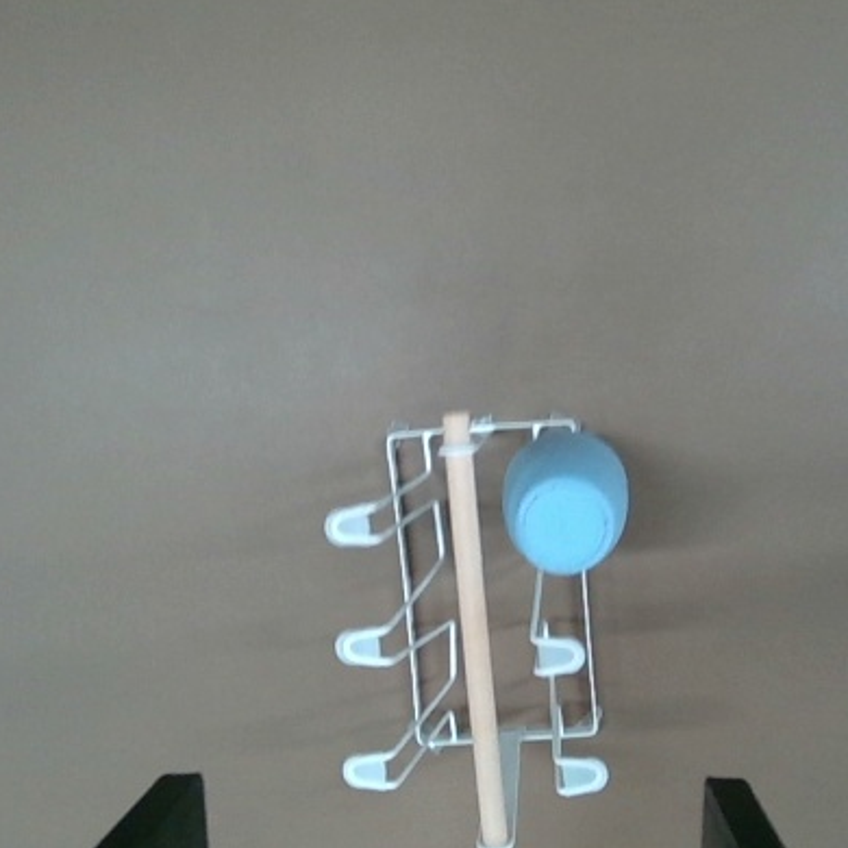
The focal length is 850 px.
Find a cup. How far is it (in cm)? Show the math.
Position in the image: (566, 501)
Edge pixels: (503, 501), (629, 501)
Apparent size = 629 − 503 = 126 px
Real size ≈ 6.8 cm
Distance = focal length × real size ÷ apparent size = 850 × 6.8 ÷ 126 = 45.9 cm
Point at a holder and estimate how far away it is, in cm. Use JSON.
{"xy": [468, 631], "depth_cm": 43.7}
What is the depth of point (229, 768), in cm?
64.2
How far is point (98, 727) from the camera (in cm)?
64.3
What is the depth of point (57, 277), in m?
0.595
